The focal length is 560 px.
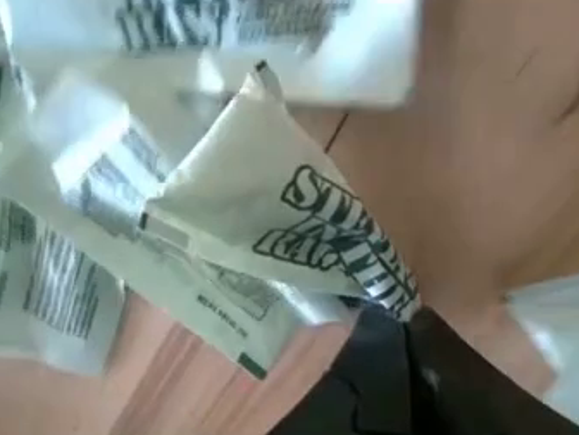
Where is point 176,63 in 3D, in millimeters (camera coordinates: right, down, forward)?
(-17, -24, 91)

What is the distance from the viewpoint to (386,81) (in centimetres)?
8.9

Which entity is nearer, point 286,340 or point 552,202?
point 552,202

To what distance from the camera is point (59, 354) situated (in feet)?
0.419

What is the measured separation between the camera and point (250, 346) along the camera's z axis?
0.115 m

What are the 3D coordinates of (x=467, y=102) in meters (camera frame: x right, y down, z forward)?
(0.029, -0.019, 0.090)

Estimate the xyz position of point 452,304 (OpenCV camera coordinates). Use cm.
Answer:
(3.3, 1.7, 10.8)

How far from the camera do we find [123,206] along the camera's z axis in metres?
0.102

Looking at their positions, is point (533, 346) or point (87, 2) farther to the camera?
point (533, 346)

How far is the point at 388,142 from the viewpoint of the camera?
9.5cm

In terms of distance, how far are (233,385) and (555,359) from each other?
0.070 m

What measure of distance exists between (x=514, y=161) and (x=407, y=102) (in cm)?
2.1

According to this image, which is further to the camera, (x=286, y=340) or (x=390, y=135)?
(x=286, y=340)

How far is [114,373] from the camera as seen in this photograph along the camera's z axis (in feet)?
0.423

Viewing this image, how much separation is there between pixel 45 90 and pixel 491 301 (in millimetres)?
88

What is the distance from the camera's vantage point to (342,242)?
95mm

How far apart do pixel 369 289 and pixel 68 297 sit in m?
0.063

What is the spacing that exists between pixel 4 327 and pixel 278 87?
8.2 centimetres

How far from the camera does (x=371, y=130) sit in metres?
0.094

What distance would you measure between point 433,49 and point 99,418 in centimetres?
11.2

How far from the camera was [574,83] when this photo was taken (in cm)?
8.6
